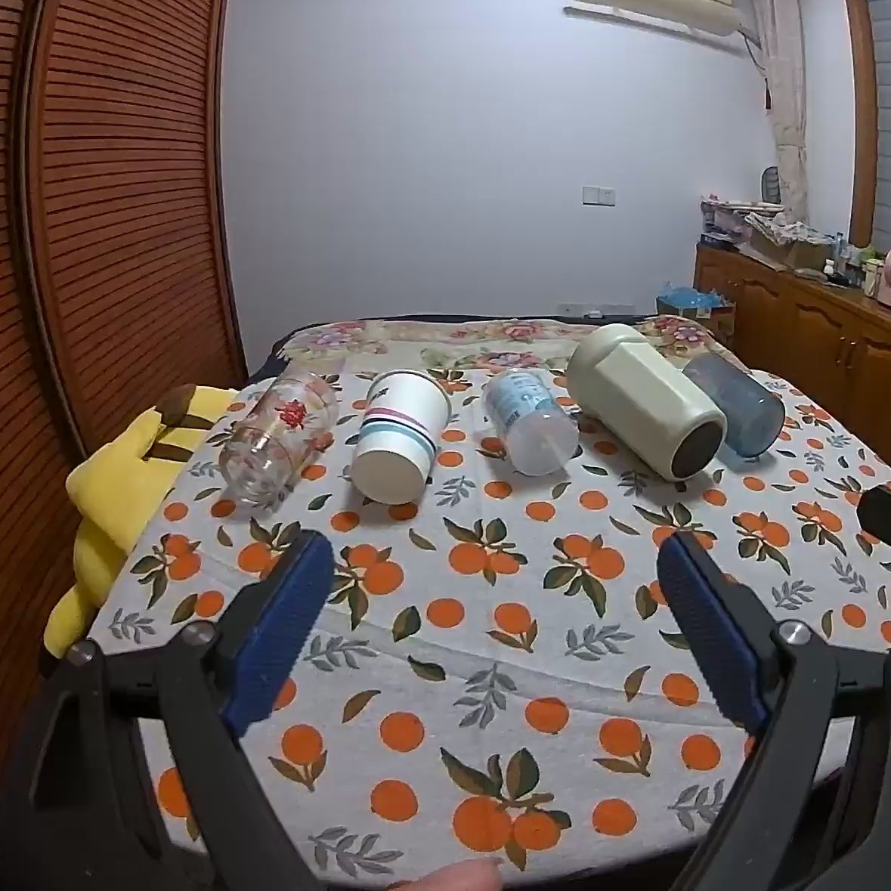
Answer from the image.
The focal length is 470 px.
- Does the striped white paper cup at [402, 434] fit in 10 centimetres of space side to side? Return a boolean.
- true
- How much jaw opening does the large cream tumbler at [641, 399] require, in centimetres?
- Close to 7 centimetres.
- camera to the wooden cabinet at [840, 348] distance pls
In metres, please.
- I'd say 1.32 metres.
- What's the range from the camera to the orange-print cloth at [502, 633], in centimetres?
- About 23 centimetres from the camera.
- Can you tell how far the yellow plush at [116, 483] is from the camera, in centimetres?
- The yellow plush at [116, 483] sits about 40 centimetres away.
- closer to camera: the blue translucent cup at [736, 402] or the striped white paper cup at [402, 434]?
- The striped white paper cup sits closer.
